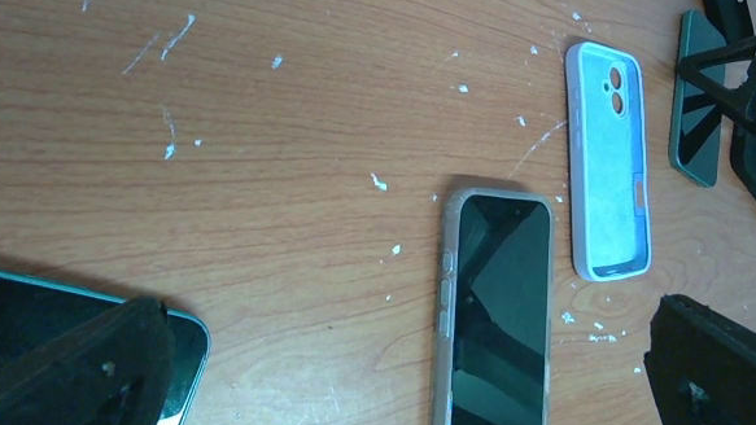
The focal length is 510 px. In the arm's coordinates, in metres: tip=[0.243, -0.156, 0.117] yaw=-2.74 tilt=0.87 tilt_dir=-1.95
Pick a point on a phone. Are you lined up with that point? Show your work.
Phone: at (490, 399)
Where the gripper would land if it went straight down: (212, 274)
Gap right in the image ≈ 0.136 m
Gap up in the image ≈ -0.070 m
Image right, in the arm's axes = (cos(yaw), sin(yaw)) = (cos(-2.74), sin(-2.74)) = (-0.920, -0.391)
Image up, in the arm's axes = (-sin(yaw), cos(yaw)) = (0.391, -0.920)
Move = gap right · image right + gap up · image up = 0.136 · (-0.920, -0.391) + (-0.070) · (0.391, -0.920) = (-0.152, 0.011) m
Goal = tip + move = (0.243, -0.156) + (-0.152, 0.011) = (0.091, -0.145) m
Distance to move = √((-0.152)² + 0.011²) = 0.152 m
Lined up (within 0.02 m)? 0.152 ≥ 0.02, so no
